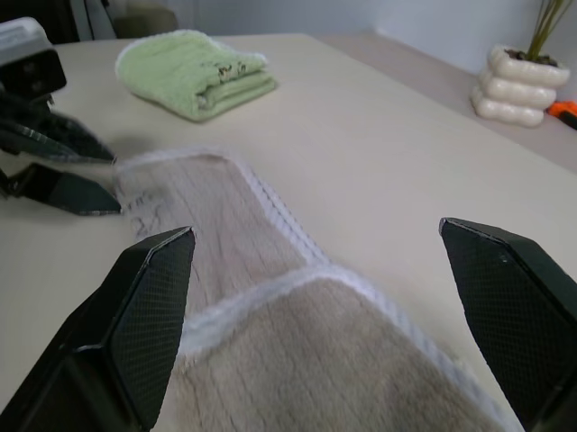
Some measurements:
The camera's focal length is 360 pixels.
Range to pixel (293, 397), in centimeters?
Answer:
Roughly 16.7 centimeters.
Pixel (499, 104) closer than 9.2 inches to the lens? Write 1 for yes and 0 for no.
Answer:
0
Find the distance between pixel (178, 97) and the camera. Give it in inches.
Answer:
Roughly 15.2 inches.
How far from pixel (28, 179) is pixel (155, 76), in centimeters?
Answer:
Roughly 20.5 centimeters.
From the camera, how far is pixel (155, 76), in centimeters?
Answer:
Roughly 41.1 centimeters.
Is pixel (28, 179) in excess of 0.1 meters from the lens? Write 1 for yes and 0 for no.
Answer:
1
